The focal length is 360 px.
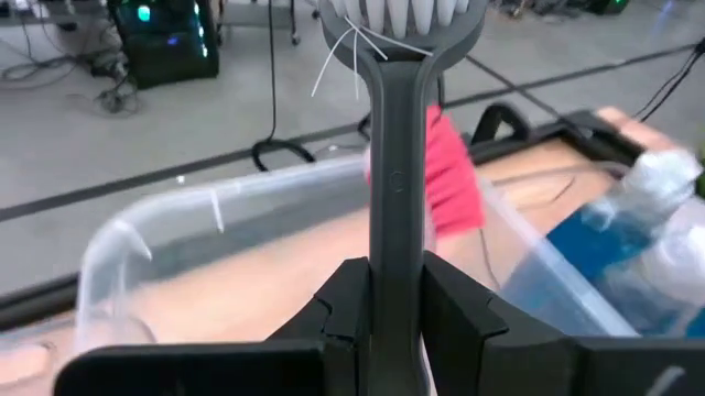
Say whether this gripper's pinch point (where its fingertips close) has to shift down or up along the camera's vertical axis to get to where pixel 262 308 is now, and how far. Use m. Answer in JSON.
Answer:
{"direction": "down", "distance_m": 0.069}

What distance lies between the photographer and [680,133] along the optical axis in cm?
218.9

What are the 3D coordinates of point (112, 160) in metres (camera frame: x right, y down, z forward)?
(-1.082, -0.185, 1.576)

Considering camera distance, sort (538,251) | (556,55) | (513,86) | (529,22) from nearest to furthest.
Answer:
(538,251) < (513,86) < (556,55) < (529,22)

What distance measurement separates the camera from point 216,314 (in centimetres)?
28.3

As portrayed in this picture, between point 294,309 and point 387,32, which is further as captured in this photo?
point 294,309

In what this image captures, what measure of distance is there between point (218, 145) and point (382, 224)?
1802 mm

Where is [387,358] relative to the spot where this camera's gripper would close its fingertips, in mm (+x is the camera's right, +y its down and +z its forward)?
(-3, 18, -25)

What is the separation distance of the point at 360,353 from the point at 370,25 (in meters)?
0.073

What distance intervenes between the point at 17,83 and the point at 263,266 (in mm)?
2453

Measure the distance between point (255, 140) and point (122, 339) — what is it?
1754 mm

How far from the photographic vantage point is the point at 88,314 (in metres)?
0.125

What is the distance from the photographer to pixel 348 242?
0.350 m

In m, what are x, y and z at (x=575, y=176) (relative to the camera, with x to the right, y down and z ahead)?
(0.287, -0.033, 0.461)

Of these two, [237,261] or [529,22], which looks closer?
[237,261]

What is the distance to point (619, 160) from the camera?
18.54 inches

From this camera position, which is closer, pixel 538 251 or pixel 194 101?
pixel 538 251

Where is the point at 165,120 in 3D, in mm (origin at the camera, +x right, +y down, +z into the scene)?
(-978, -419, 1828)

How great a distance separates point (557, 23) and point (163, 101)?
396.7 cm

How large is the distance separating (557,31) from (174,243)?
14.563ft

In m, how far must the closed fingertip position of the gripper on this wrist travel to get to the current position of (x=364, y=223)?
0.261

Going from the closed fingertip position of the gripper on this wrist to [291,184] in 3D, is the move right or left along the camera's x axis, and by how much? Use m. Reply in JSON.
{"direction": "left", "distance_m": 0.043}

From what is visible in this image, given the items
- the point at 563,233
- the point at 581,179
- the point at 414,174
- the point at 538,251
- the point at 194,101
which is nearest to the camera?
the point at 414,174

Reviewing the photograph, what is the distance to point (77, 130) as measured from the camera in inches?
66.77

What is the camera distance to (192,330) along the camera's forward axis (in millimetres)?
271

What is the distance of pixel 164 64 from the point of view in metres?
2.022

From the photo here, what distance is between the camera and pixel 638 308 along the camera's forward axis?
18.0 cm
